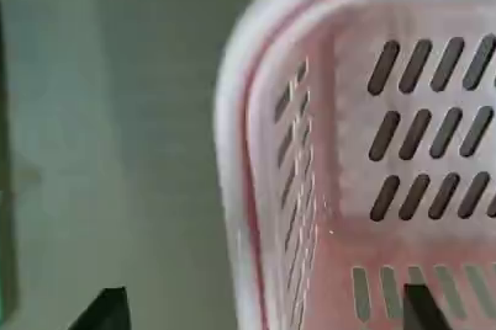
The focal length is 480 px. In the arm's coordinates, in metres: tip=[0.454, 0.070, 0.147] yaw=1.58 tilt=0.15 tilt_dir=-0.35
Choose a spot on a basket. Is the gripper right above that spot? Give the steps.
Basket: at (452, 113)
Where the gripper would land: (270, 289)
Offset right in the picture: about 0.093 m
Offset up in the picture: about 0.023 m
Picture right, in the arm's axes = (cos(yaw), sin(yaw)) = (cos(1.58), sin(1.58)) = (-0.009, 1.000)
Picture up, in the arm's axes = (-sin(yaw), cos(yaw)) = (-1.000, -0.009)
Move = offset right * picture right + offset up * picture up = 0.093 * (-0.009, 1.000) + 0.023 * (-1.000, -0.009) = (-0.024, 0.093) m
Target = tip + move = (0.454, 0.070) + (-0.024, 0.093) = (0.430, 0.163) m
Length of the move = sqrt((-0.024)^2 + 0.093^2) = 0.096 m
Lined up (within 0.02 m)? 0.096 >= 0.02, so no
